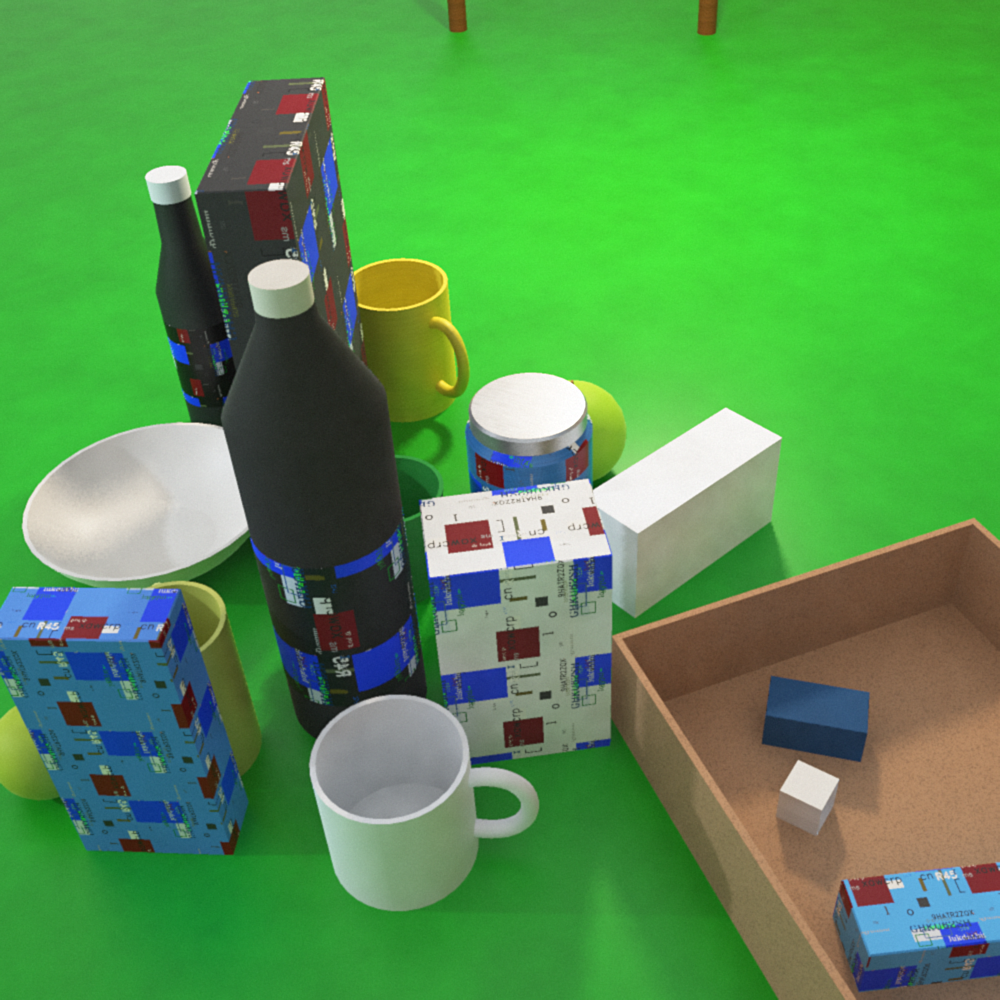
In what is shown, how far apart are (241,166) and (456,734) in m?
0.363

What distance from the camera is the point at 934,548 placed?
751mm

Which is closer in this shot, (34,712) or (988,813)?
(34,712)

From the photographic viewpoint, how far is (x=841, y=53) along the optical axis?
5.341 feet

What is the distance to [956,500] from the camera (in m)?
0.883

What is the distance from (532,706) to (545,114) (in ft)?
3.402

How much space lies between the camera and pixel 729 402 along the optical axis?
3.270 feet

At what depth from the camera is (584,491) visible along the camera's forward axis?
66.0cm

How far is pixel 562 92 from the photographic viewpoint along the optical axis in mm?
1570

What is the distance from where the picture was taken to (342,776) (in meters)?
0.668

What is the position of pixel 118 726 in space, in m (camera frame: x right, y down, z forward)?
(-0.199, 0.118, 0.604)

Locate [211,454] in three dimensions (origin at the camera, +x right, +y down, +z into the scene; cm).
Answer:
(-23.1, -3.6, 92.8)

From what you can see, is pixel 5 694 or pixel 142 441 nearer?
pixel 5 694

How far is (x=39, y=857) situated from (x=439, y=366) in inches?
19.38

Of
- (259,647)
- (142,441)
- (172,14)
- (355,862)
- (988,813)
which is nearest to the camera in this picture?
(355,862)

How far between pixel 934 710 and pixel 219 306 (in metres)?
0.599

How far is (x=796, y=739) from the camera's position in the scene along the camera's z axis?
2.301 ft
